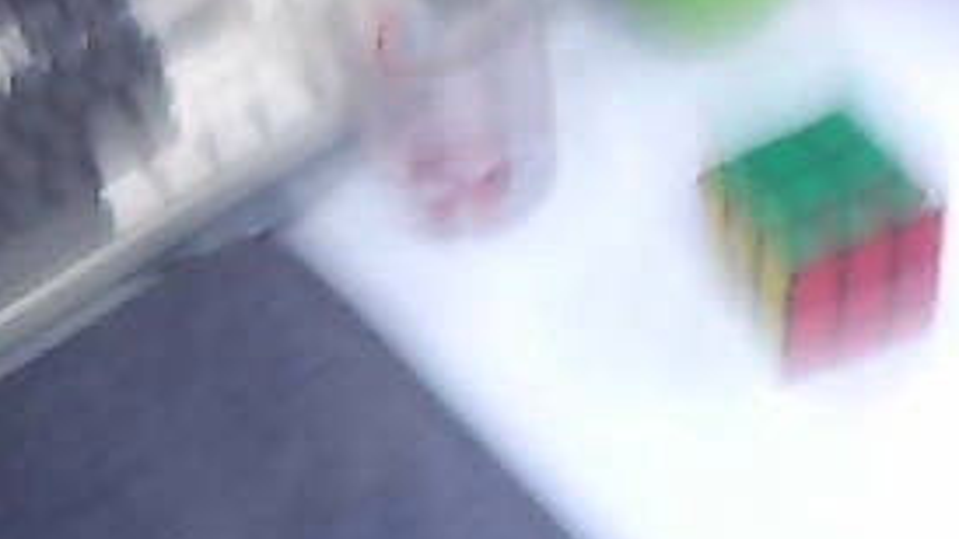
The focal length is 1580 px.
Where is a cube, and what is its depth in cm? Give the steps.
Location: (831, 232)
Edges: (789, 135), (885, 341)
Apparent span = sqrt((885 - 789)^2 + (341 - 135)^2) = 227 px
Real span: about 7.6 cm
Distance = focal length * real span / apparent span = 1580 * 7.6 / 227 = 52.9 cm
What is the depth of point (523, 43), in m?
0.569
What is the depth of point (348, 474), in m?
0.520
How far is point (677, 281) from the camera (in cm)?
57.4
